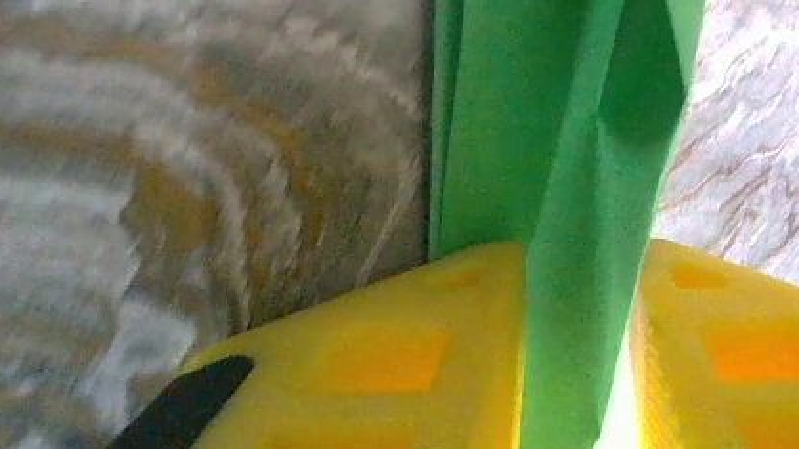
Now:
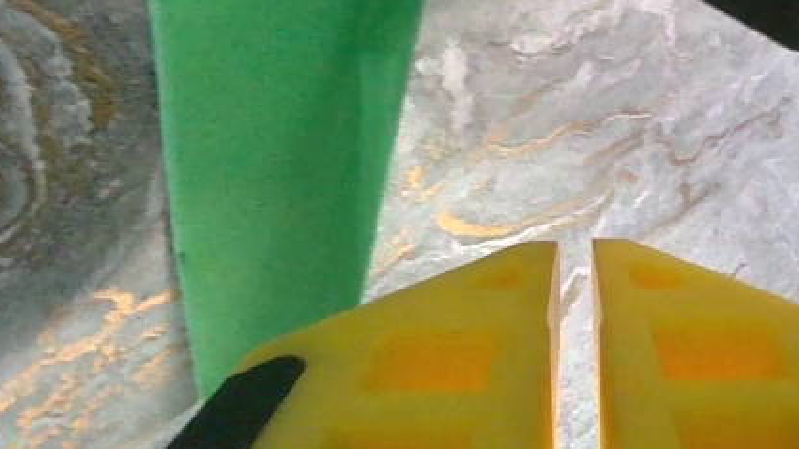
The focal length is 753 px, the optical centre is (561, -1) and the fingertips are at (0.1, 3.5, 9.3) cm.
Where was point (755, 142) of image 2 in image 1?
out of view
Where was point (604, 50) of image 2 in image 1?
[756, 90]
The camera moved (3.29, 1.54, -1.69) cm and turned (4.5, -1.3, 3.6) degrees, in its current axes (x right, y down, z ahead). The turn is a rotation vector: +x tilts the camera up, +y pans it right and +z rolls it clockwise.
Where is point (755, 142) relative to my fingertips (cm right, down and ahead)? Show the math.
In image 1: out of view, so can't triangulate
Depth by eye ≈ 22.6 cm
Right of the camera = (x − centre x) × depth / focal length = (755 − 561) × 22.6 / 753 = 5.8 cm
Down from the camera = (y − centre y) × depth / focal length = (142 − (-1)) × 22.6 / 753 = 4.3 cm
Offset = (right, down, depth) − fingertips = (5.8, 4.3, 22.6) − (0.1, 3.5, 9.3) = (5.7, 0.8, 13.3) cm
Would the fingertips close on that exact spot? no
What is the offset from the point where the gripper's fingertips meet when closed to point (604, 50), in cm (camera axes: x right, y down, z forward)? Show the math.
In image 1: (756, 90)
Lens distortion: small
With the camera's turn undone = (756, 90) rotated by (-4.5, 1.3, -3.6) degrees = (784, 138)
Parallax in x = 784 − 604 = 180 px
Pixels from centre = 784 − 561 = 223 px
Depth = (focal length × move right − pixels from centre × move ahead) / parallax = (753 × 3.29 − 223 × (-1.69)) / 180 = (2477.37 − (-376.87)) / 180 = 2854.24 / 180 = 15.9 cm
Right of the camera = (x − centre x) × depth / focal length = (604 − 561) × 15.9 / 753 = 0.9 cm
Down from the camera = (y − centre y) × depth / focal length = (50 − (-1)) × 15.9 / 753 = 1.1 cm
Offset = (right, down, depth) − fingertips = (0.9, 1.1, 15.9) − (0.1, 3.5, 9.3) = (0.8, -2.4, 6.6) cm
Would the fingertips close on that exact spot? no
